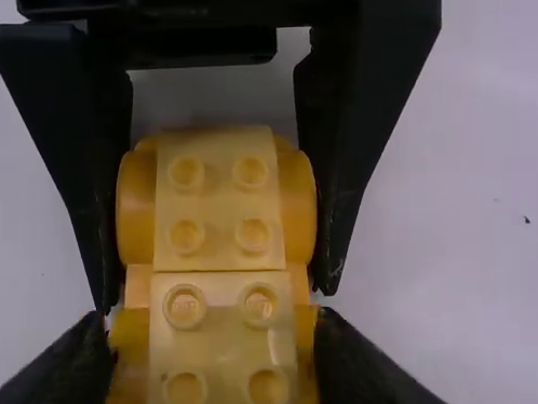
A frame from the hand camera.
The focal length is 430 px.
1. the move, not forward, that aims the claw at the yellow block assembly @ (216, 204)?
Right 0.001 m, then up 0.023 m.
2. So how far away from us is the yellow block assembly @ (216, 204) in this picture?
0.102 m.
